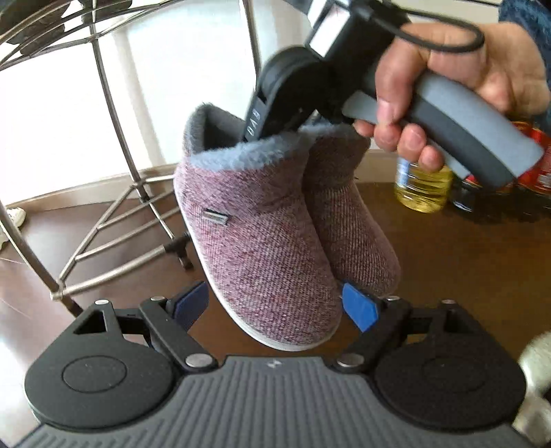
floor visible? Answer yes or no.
yes

